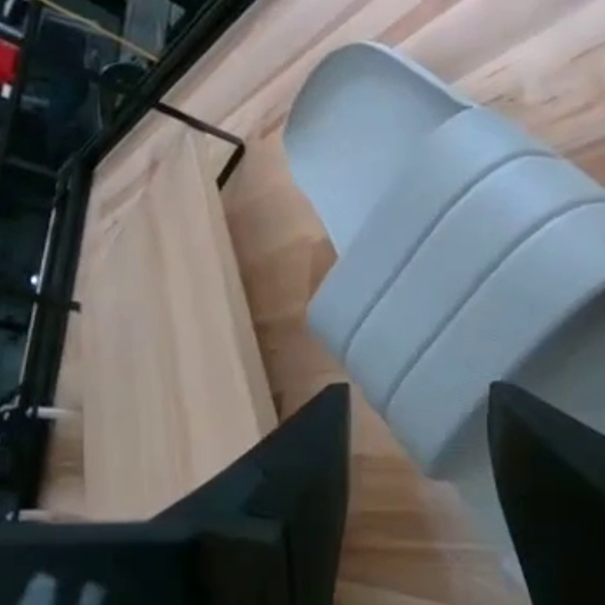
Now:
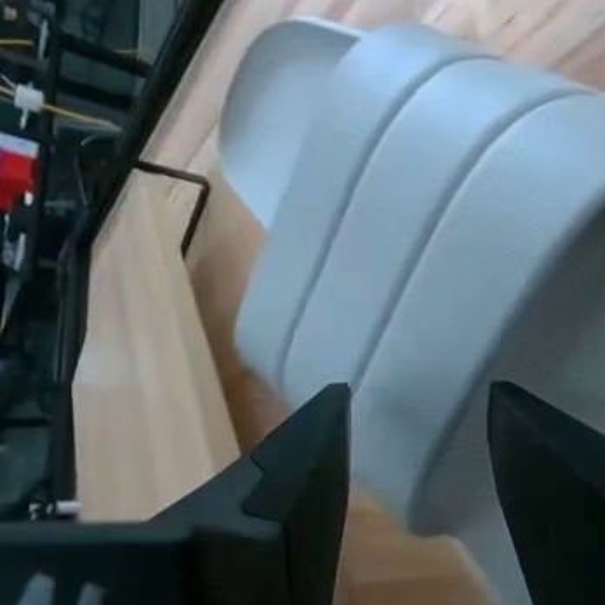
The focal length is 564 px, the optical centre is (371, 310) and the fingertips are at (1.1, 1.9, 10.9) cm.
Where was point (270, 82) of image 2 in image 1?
[337, 92]
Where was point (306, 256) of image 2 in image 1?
[379, 274]
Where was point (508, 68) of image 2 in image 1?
[553, 172]
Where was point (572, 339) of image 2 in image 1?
[559, 362]
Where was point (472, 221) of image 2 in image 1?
[512, 278]
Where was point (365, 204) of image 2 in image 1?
[434, 250]
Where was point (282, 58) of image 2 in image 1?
[352, 74]
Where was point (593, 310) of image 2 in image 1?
[576, 346]
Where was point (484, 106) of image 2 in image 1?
[538, 200]
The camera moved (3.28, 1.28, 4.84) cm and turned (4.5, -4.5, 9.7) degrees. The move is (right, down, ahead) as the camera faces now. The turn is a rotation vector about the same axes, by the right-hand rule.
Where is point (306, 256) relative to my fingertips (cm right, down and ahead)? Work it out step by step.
In image 1: (379, 274)
Lens distortion: small
With the camera's turn undone = (379, 274) rotated by (-4.5, 4.5, -9.7) degrees = (421, 314)
Parallax in x = 421 - 306 = 115 px
Pixels from centre = 421 - 371 = 50 px
Depth = (focal length * move right - pixels from centre * move ahead) / parallax = (564 * 3.28 - 50 * 4.84) / 115 = (1849.92 - 242) / 115 = 1607.92 / 115 = 14.0 cm
Right of the camera = (x - centre x) * depth / focal length = (306 - 371) * 14.0 / 564 = -1.6 cm
Down from the camera = (y - centre y) * depth / focal length = (256 - 310) * 14.0 / 564 = -1.3 cm
Offset = (right, down, depth) - fingertips = (-1.6, -1.3, 14.0) - (1.1, 1.9, 10.9) = (-2.7, -3.2, 3.1) cm
Between the fingers? no
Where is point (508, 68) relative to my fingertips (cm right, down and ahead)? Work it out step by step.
In image 1: (553, 172)
Lens distortion: small
With the camera's turn undone = (553, 172) rotated by (-4.5, 4.5, -9.7) degrees = (577, 182)
Parallax in y = 182 - 68 = 114 px
Pixels from centre = 182 - 310 = -128 px
Depth = (focal length * move down - pixels from centre * move ahead) / parallax = (564 * 1.28 - (-128) * 4.84) / 114 = (721.92 - (-619.52)) / 114 = 1341.44 / 114 = 11.8 cm
Right of the camera = (x - centre x) * depth / focal length = (508 - 371) * 11.8 / 564 = 2.9 cm
Down from the camera = (y - centre y) * depth / focal length = (68 - 310) * 11.8 / 564 = -5.1 cm
Offset = (right, down, depth) - fingertips = (2.9, -5.1, 11.8) - (1.1, 1.9, 10.9) = (1.8, -7.0, 0.9) cm
Between the fingers? no
